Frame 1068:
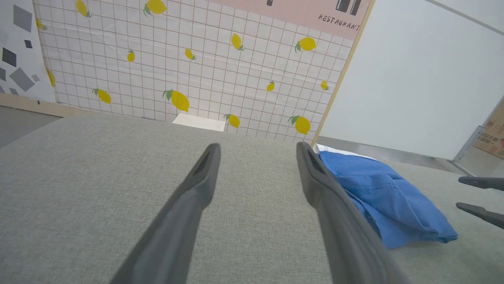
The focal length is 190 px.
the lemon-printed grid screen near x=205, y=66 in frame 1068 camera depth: 80.1 cm.
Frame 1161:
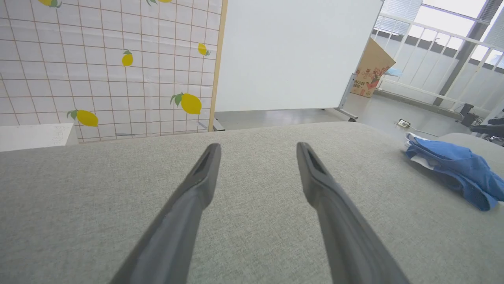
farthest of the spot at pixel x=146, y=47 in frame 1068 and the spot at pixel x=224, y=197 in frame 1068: The spot at pixel x=146, y=47 in frame 1068.
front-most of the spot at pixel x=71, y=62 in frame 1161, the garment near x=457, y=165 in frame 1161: The garment near x=457, y=165 in frame 1161.
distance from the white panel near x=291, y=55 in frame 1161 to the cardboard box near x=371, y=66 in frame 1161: 184.6 cm.
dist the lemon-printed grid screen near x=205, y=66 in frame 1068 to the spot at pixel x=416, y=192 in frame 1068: 77.8 cm.
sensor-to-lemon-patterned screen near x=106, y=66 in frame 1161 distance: 56.6 cm.
